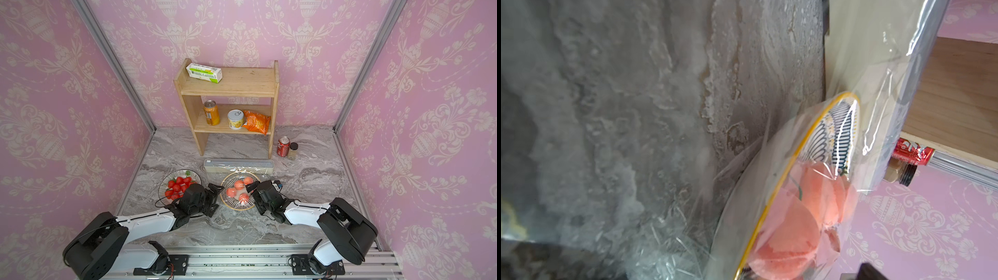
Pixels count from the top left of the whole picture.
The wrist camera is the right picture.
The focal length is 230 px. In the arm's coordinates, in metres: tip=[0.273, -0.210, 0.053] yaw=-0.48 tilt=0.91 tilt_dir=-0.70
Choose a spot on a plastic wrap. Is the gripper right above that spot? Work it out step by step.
Plastic wrap: pixel (665, 262)
Where the gripper would land: (681, 221)
Error right in the image ≈ -0.014 m
Error up in the image ≈ -0.017 m
Image right, in the arm's axes = (cos(yaw), sin(yaw)) = (cos(-0.48), sin(-0.48)) = (0.887, -0.462)
Image up, in the arm's axes = (-sin(yaw), cos(yaw)) = (0.462, 0.887)
Move = error right × image right + error up × image up = -0.014 × (0.887, -0.462) + (-0.017) × (0.462, 0.887) = (-0.020, -0.009) m
Goal = tip + move = (0.273, -0.210) + (-0.020, -0.009) = (0.253, -0.219) m
Length of the move = √((-0.020)² + (-0.009)²) = 0.022 m
Lined up (within 0.02 m)? 0.022 ≥ 0.02, so no
